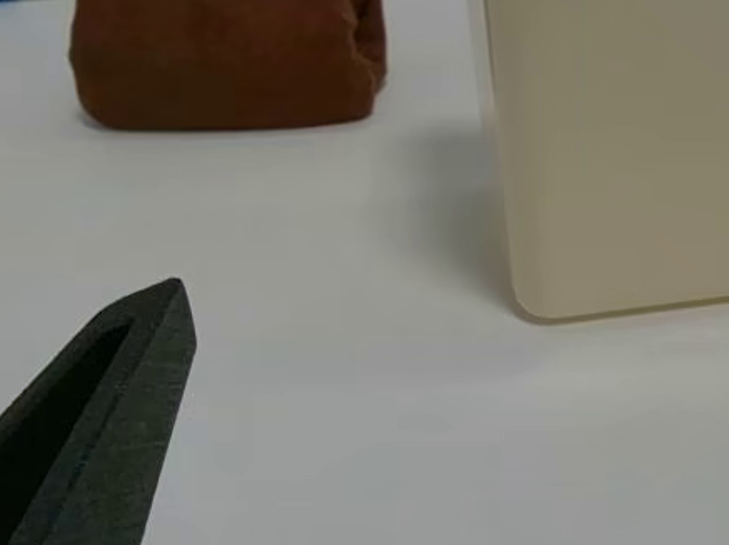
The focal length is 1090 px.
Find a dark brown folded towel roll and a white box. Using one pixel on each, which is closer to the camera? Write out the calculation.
Dark brown folded towel roll: pixel (231, 37), depth ≈ 41.8 cm
White box: pixel (698, 55), depth ≈ 27.0 cm
Depths: 27.0 < 41.8
Answer: white box
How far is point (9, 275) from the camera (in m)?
0.365
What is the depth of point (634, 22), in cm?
26.2
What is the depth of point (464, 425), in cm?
29.0
